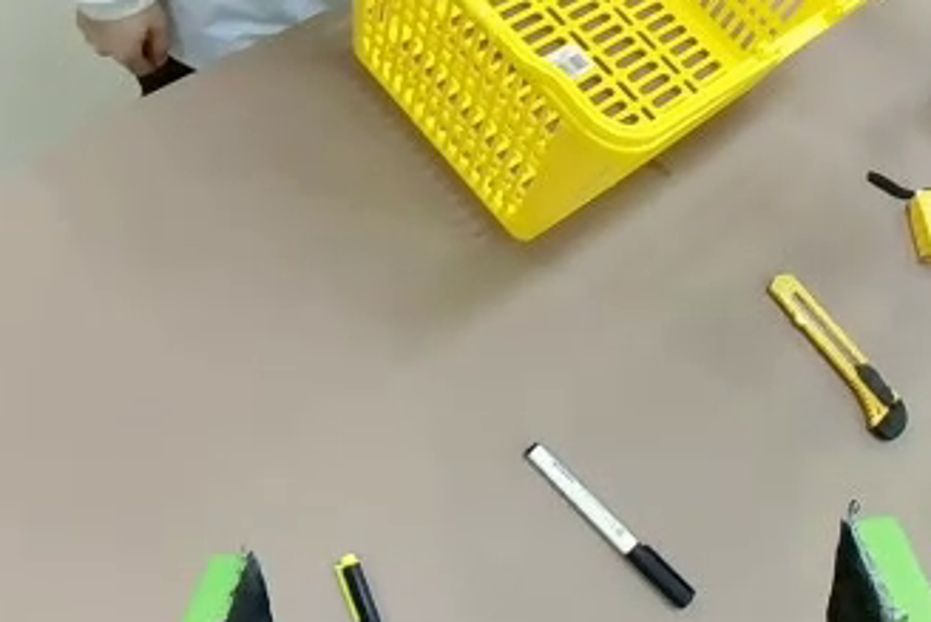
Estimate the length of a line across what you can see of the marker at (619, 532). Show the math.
Physical span ≈ 13.5 cm
Edge pixels: (533, 447), (688, 601)
Span in the image = sqrt((688 - 533)^2 + (601 - 447)^2) = 218 px
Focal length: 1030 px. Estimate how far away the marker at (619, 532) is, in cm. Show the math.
Depth = focal length * physical span / span in the image = 1030 * 13.5 / 218 = 63.8 cm
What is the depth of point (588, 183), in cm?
62.1
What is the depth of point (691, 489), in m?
0.634
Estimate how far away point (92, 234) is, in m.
0.607
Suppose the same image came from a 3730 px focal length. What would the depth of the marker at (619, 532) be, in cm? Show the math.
Depth = focal length * physical span / span in the image = 3730 * 13.5 / 218 = 231.0 cm
